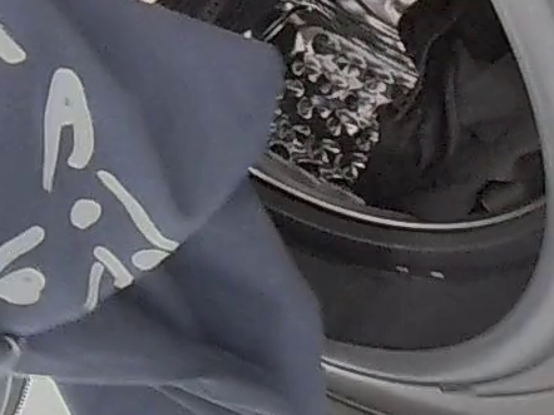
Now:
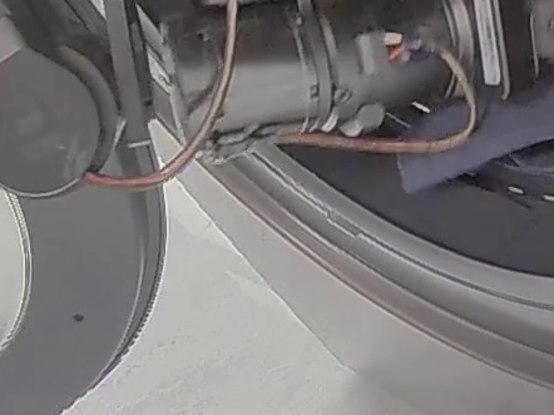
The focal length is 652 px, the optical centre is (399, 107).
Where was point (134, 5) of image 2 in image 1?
moved
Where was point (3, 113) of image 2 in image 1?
moved
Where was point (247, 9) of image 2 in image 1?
moved
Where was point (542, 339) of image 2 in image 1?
[396, 409]
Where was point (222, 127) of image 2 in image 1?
moved
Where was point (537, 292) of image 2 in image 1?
[378, 365]
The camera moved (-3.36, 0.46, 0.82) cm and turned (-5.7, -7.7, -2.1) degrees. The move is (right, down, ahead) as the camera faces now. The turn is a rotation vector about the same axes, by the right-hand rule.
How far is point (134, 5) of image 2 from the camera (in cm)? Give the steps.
Same point in image 1: it moved, so can't triangulate
Estimated depth ≈ 22.1 cm
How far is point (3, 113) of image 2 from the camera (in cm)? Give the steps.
Same point in image 1: it moved, so can't triangulate
Estimated depth ≈ 19.9 cm
